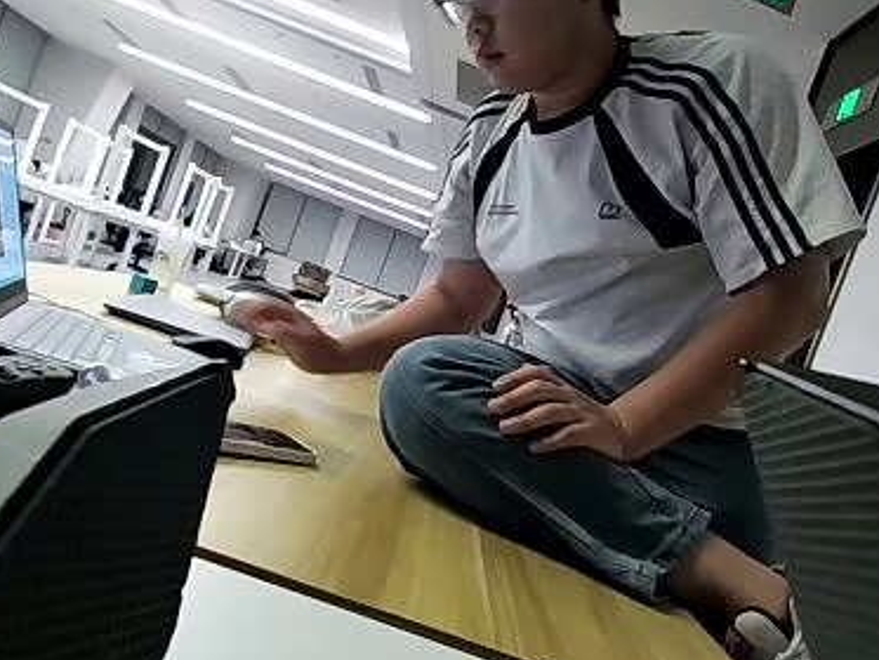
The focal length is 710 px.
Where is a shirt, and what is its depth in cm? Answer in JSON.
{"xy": [623, 213], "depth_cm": 86.2}
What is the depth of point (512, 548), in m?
0.675
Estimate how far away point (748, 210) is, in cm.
78.3
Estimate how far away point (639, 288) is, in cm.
88.5
